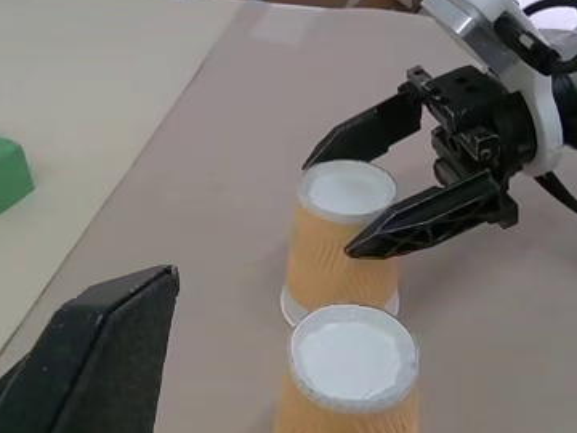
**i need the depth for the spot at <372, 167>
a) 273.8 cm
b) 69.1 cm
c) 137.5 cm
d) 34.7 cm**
d)

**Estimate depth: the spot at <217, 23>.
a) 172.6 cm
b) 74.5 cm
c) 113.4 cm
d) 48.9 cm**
b)

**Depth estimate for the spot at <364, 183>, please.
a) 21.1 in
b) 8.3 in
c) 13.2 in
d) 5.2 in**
c)

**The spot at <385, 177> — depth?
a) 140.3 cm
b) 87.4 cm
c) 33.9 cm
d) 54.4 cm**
c)

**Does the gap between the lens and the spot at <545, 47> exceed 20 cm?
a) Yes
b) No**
a)

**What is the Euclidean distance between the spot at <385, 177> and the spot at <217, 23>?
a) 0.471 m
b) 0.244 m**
a)

